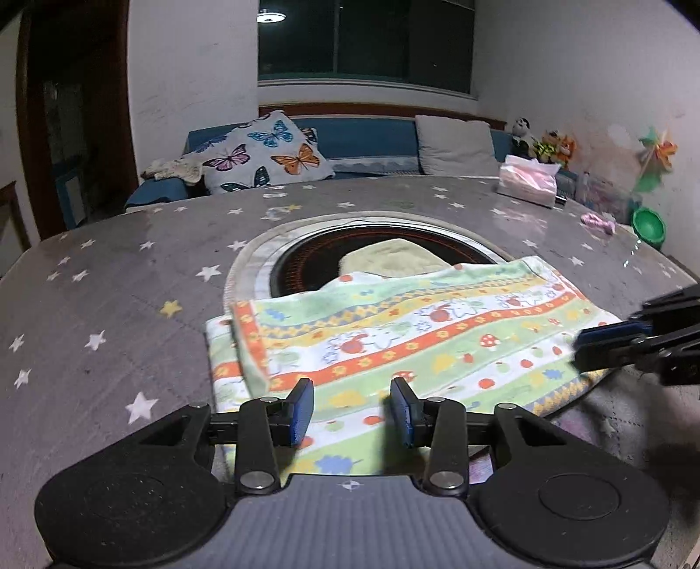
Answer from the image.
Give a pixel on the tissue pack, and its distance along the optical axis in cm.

[527, 182], 52.6 centimeters

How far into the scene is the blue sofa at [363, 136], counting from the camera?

~176.0 centimeters

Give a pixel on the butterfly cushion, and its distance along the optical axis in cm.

[263, 160], 136.0 centimeters

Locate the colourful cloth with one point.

[394, 333]

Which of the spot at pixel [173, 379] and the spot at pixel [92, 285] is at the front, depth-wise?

the spot at pixel [173, 379]

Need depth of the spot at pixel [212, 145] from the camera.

~134.4 centimeters

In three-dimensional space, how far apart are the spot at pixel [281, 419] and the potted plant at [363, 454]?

This image doesn't seem to have a potted plant in it.

